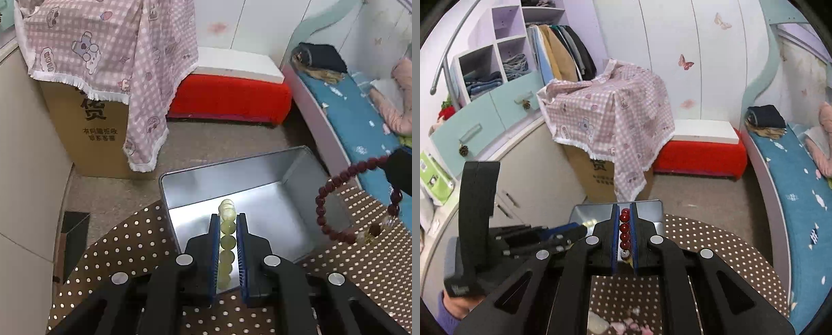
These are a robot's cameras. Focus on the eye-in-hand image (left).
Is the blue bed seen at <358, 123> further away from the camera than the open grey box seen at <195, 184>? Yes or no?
Yes
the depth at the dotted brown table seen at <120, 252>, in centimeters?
17.7 cm
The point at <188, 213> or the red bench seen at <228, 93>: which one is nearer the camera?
The point at <188, 213>
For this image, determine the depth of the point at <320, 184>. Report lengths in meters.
0.177 m
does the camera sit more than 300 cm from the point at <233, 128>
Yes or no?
No
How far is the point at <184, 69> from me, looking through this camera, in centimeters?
96.0 cm
